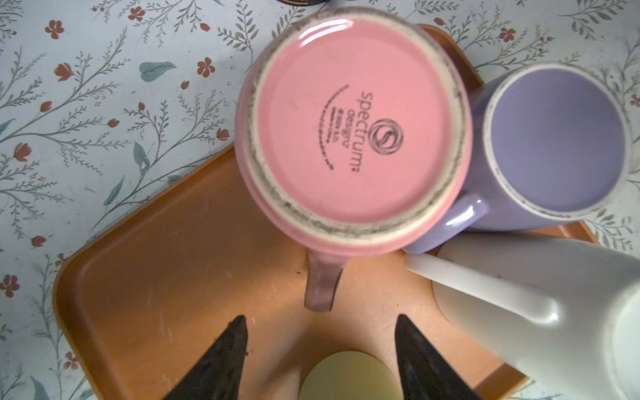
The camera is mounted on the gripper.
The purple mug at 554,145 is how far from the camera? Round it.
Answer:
11cm
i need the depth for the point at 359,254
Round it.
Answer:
8cm
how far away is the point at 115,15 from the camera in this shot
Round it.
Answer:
21cm
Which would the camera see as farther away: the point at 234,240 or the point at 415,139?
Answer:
the point at 234,240
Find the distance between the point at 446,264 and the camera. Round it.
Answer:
13cm
